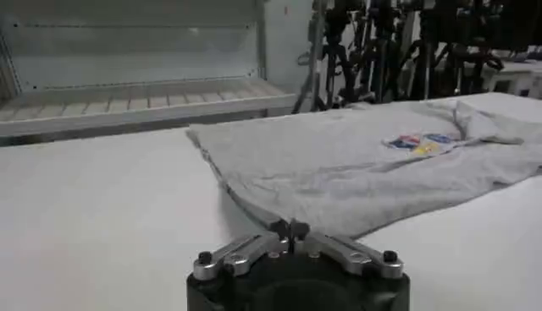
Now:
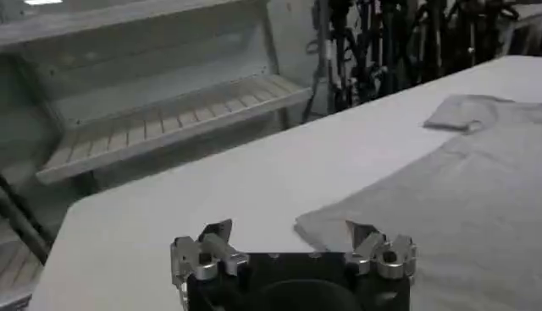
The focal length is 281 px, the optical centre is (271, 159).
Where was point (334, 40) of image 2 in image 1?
[325, 56]
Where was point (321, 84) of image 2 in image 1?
[307, 98]
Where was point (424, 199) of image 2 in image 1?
[401, 198]
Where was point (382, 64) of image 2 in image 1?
[370, 90]
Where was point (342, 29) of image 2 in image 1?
[336, 44]
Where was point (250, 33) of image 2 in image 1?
[243, 32]
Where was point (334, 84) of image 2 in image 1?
[320, 98]
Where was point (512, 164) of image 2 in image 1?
[502, 177]
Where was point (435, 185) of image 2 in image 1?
[415, 186]
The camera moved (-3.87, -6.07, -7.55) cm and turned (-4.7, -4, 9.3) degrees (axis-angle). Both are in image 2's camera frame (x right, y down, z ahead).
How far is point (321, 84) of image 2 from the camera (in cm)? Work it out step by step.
Same point in image 1: (307, 98)
Lens distortion: small
Corrected for the turn = (307, 98) rotated by (4.7, 4, -9.3) degrees = (315, 66)
Parallax in y = 66 - 84 = -18 px
Pixels from centre = 66 - 159 = -93 px
Depth = (focal length * move down - pixels from centre * move ahead) / parallax = (281 * (-6.07) - (-93) * (-7.55)) / (-18) = (-1705.67 - 702.15) / (-18) = -2407.82 / (-18) = 133.8 cm
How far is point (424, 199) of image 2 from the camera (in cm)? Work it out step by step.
Same point in image 1: (401, 198)
Lens distortion: small
Corrected for the turn = (401, 198) rotated by (4.7, 4, -9.3) degrees = (428, 152)
Parallax in y = 152 - 199 = -47 px
Pixels from centre = 152 - 159 = -7 px
Depth = (focal length * move down - pixels from centre * move ahead) / parallax = (281 * (-6.07) - (-7) * (-7.55)) / (-47) = (-1705.67 - 52.85) / (-47) = -1758.52 / (-47) = 37.4 cm
